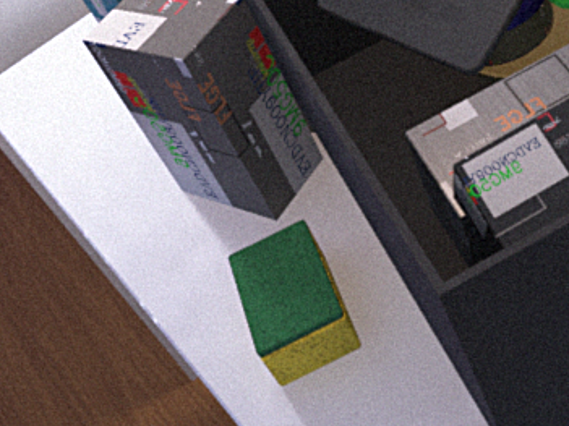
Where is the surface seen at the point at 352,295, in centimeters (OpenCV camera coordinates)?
(4.5, 5.4, 61.6)

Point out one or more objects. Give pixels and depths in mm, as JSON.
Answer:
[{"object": "phone", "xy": [435, 17], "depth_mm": 622}]

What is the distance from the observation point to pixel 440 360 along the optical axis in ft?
1.836

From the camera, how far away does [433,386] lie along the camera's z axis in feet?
1.806

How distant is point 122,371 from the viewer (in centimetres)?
148.4

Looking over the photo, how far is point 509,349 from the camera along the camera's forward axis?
0.414 metres

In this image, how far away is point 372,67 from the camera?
2.485ft

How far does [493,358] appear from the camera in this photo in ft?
1.361

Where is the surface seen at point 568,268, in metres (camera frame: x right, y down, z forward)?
(0.120, 0.024, 0.392)

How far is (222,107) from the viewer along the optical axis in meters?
0.616

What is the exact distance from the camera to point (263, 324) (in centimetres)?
57.6
